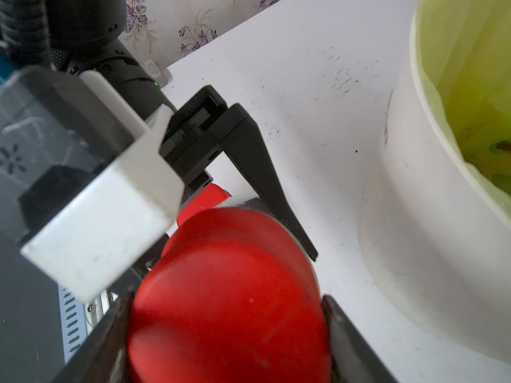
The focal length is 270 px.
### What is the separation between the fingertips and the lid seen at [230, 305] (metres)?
0.020m

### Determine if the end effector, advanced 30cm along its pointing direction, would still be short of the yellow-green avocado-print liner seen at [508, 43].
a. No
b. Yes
a

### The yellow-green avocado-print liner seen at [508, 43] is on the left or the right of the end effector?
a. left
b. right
b

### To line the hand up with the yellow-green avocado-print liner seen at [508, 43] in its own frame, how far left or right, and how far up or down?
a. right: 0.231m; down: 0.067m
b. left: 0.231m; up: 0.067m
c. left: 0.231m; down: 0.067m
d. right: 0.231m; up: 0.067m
d

